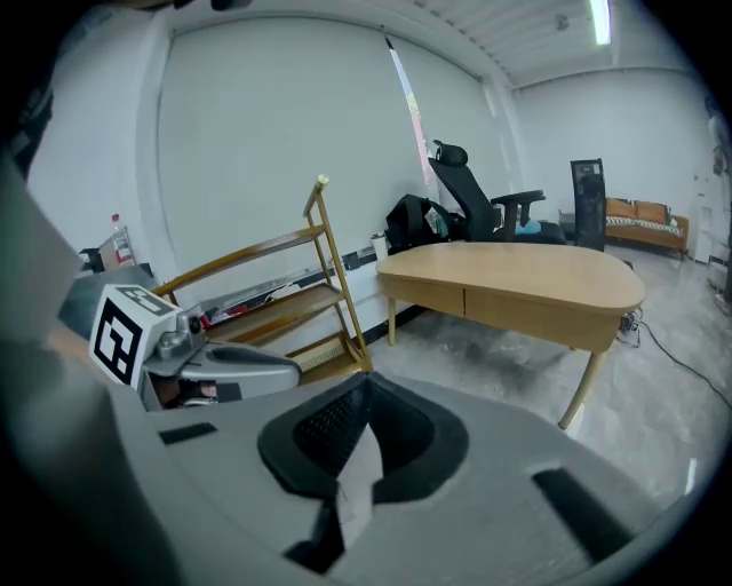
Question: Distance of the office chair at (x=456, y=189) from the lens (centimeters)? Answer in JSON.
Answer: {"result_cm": 86.5}

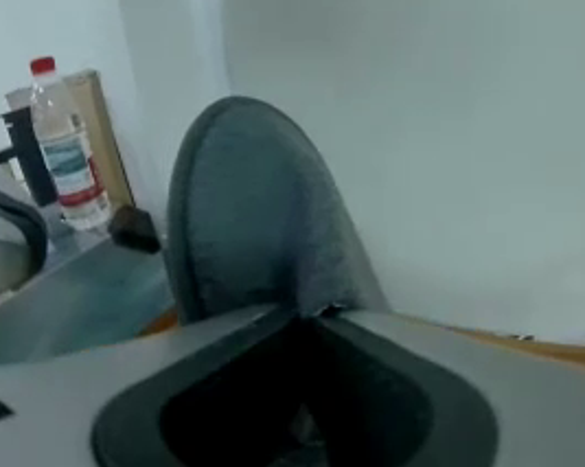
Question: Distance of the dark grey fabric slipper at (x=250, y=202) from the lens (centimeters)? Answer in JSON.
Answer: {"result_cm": 14.1}

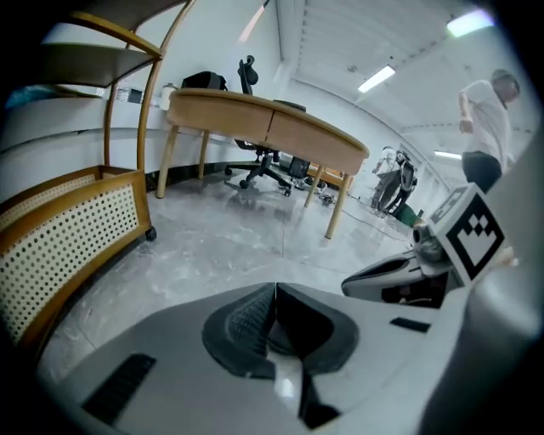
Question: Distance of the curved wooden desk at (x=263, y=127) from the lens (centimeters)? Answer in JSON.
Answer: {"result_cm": 39.2}

